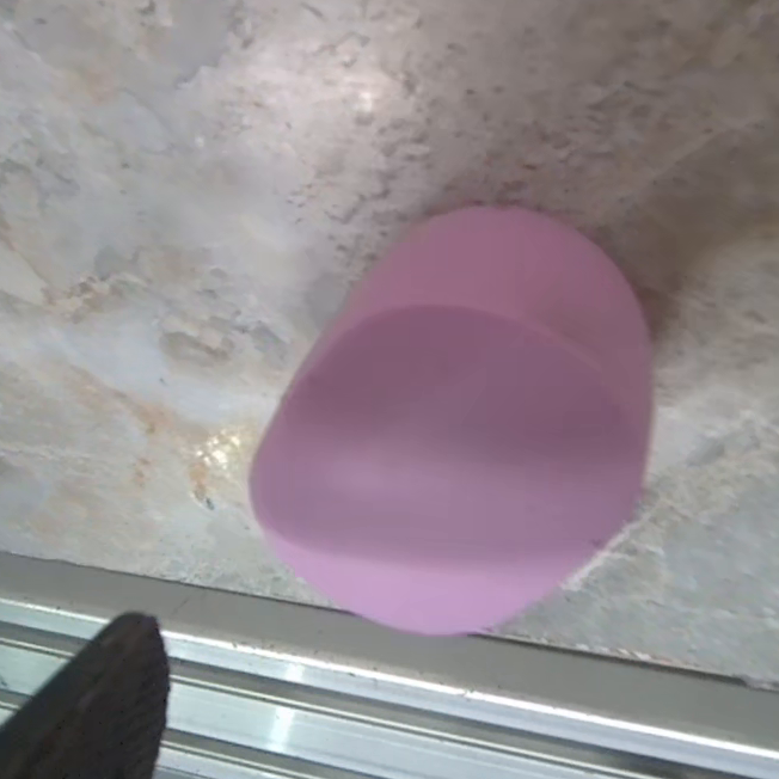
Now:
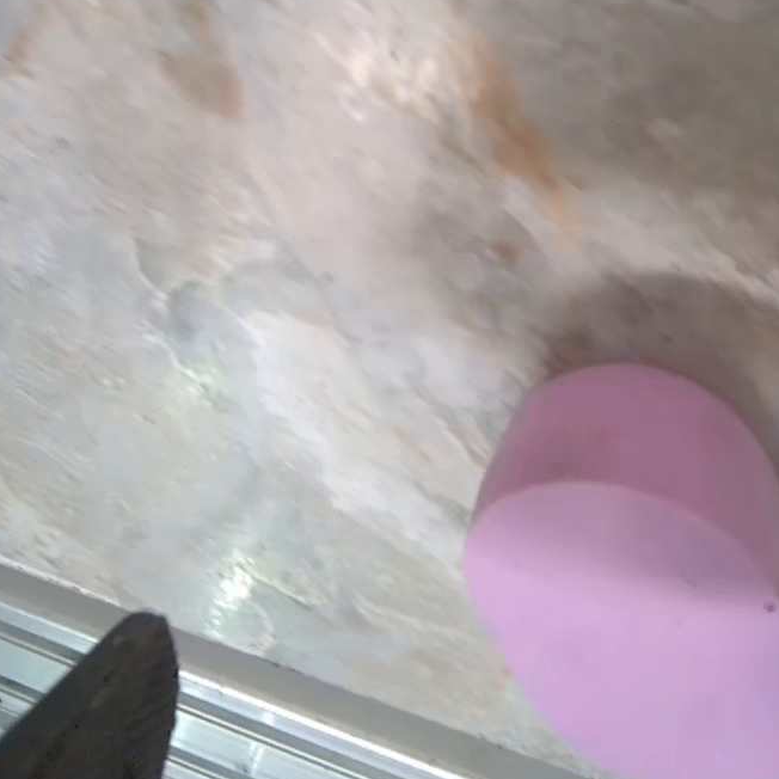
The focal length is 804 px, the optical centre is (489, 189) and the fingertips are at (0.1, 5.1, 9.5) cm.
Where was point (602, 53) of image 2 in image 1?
out of view
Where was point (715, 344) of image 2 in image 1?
[80, 14]
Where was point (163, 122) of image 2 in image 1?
out of view
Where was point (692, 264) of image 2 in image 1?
out of view
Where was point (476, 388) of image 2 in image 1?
out of view
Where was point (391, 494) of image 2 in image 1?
out of view
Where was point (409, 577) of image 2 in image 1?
[12, 397]
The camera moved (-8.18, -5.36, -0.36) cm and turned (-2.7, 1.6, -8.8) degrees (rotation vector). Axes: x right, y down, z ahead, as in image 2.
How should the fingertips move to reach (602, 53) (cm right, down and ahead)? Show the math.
Match in image 1: out of view, so can't triangulate
Depth by eye ≈ 9.1 cm
Right of the camera = (x - centre x) × depth / focal length = (602 - 489) × 9.1 / 804 = 1.3 cm
Down from the camera = (y - centre y) × depth / focal length = (53 - 189) × 9.1 / 804 = -1.5 cm
Offset = (right, down, depth) - fingertips = (1.3, -1.5, 9.1) - (0.1, 5.1, 9.5) = (1.2, -6.6, -0.4) cm
Between the fingers? no
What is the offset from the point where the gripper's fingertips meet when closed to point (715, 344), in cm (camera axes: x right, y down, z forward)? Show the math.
Match in image 1: (80, 14)
Lens distortion: small
Without the rotation = (80, 14) rotated by (2.7, -1.6, 8.8) degrees = (81, -93)
Parallax in x = 81 - 715 = -634 px
Pixels from centre = 81 - 489 = -408 px
Depth = (focal length × move right - pixels from centre × move ahead) / parallax = (804 × (-8.18) - (-408) × (-0.36)) / (-634) = (-6576.72 - 146.88) / (-634) = -6723.6 / (-634) = 10.6 cm
Right of the camera = (x - centre x) × depth / focal length = (715 - 489) × 10.6 / 804 = 3.0 cm
Down from the camera = (y - centre y) × depth / focal length = (344 - 189) × 10.6 / 804 = 2.0 cm
Offset = (right, down, depth) - fingertips = (3.0, 2.0, 10.6) - (0.1, 5.1, 9.5) = (2.9, -3.1, 1.1) cm
Between the fingers? no
